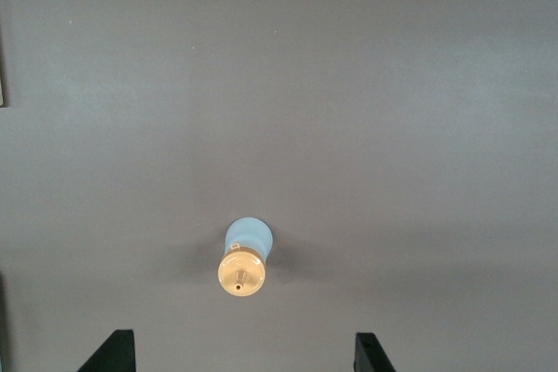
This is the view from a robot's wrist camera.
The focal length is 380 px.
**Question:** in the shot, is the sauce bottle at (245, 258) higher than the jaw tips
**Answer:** yes

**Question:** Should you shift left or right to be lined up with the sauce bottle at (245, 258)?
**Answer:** left

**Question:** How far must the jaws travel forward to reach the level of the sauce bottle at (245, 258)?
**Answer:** about 25.0 cm

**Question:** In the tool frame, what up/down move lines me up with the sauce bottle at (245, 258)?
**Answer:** 3.0 cm down

